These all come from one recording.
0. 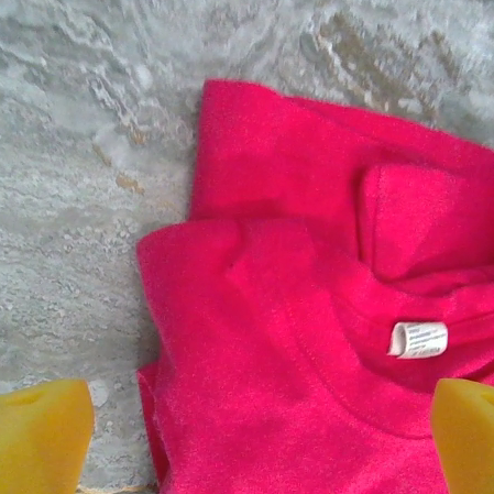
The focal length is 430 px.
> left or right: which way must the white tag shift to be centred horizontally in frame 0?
left
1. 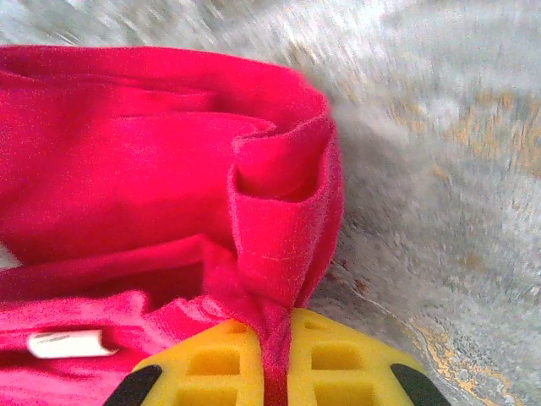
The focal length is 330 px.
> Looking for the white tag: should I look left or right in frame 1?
left
